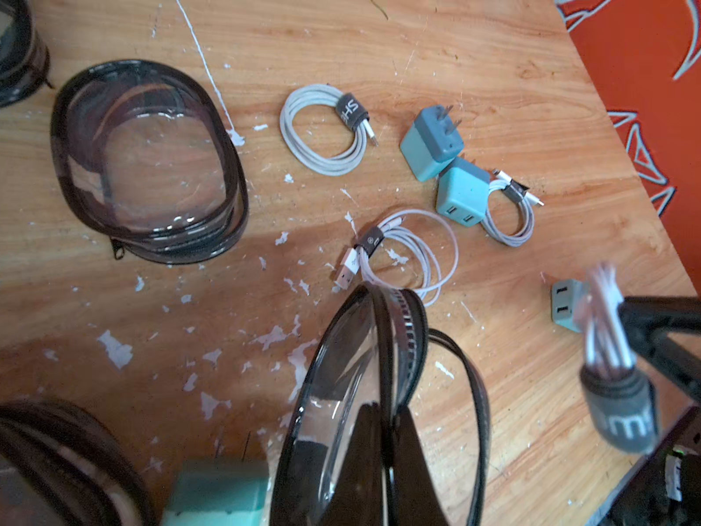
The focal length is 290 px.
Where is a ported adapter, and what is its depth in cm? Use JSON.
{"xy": [462, 196], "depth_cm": 25.2}
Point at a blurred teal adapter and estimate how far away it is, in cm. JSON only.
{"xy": [221, 492], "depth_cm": 13.5}
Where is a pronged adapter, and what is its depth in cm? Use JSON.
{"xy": [430, 141], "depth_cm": 23.8}
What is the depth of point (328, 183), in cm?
23.0
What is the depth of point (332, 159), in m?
0.23
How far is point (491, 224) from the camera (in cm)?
28.0
